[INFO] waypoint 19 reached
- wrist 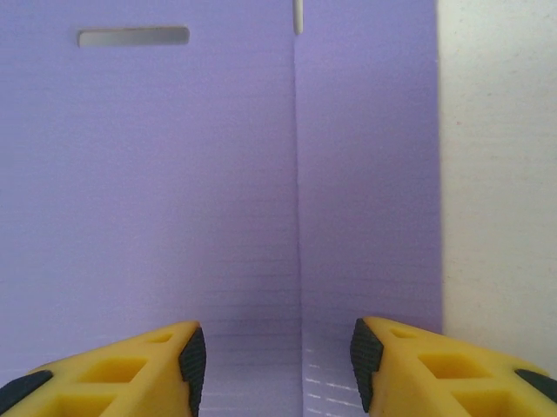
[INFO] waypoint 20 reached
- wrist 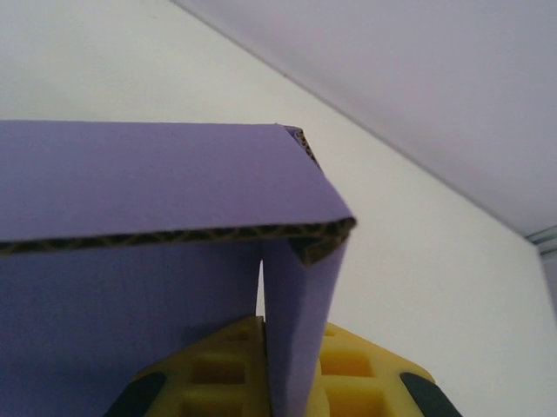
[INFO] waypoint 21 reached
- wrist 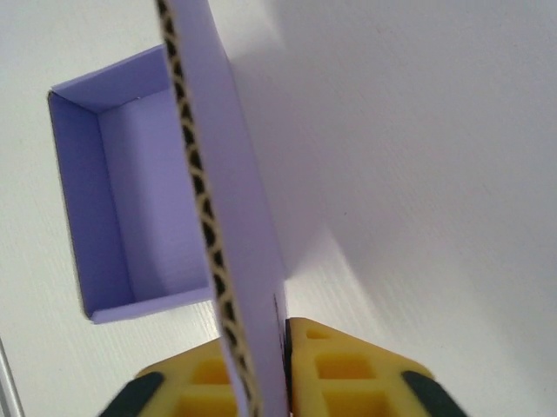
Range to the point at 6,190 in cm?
27.8 cm
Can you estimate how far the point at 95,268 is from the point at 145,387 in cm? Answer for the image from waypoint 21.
16.8 cm
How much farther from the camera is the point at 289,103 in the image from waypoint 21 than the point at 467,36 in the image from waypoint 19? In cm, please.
12.9 cm
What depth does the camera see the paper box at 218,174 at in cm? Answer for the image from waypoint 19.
10.7 cm
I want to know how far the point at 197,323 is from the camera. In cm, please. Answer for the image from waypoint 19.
8.8 cm
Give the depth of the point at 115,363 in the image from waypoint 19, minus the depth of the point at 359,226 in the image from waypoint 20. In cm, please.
-28.4 cm
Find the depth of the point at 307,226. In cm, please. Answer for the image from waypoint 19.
10.2 cm
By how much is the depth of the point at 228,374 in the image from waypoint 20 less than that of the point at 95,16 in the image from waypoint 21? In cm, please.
19.2 cm
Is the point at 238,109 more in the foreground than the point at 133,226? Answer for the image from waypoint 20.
No
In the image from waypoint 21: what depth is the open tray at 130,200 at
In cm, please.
23.3 cm
